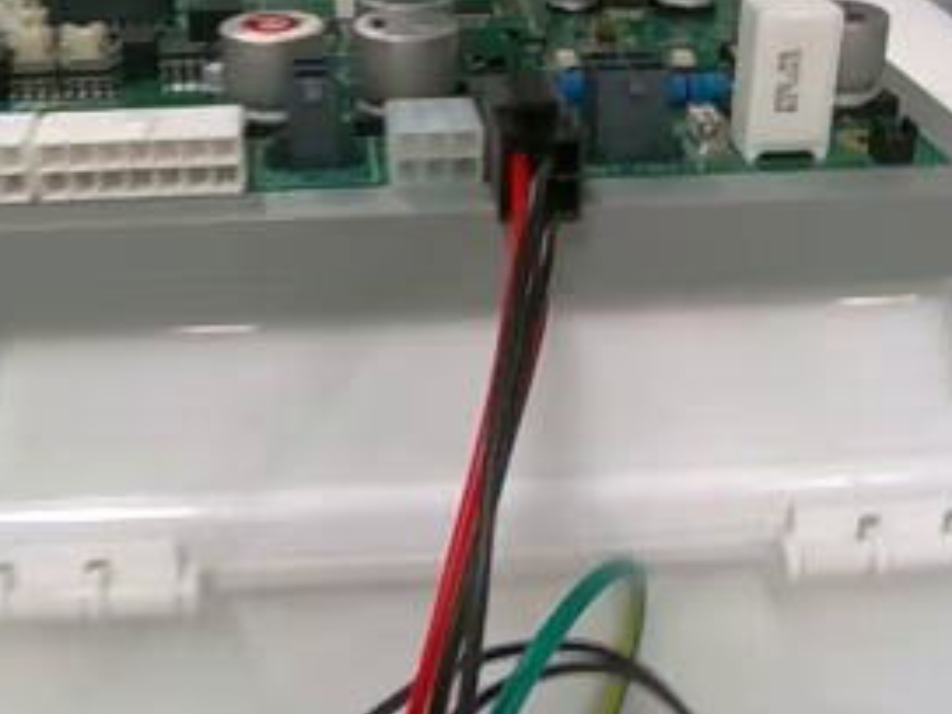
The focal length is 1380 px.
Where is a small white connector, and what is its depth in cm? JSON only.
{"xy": [435, 145], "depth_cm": 21.8}
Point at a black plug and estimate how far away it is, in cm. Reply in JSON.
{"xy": [544, 145], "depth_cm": 21.2}
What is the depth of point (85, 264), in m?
0.21
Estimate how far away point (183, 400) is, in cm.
22.7
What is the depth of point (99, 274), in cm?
21.4
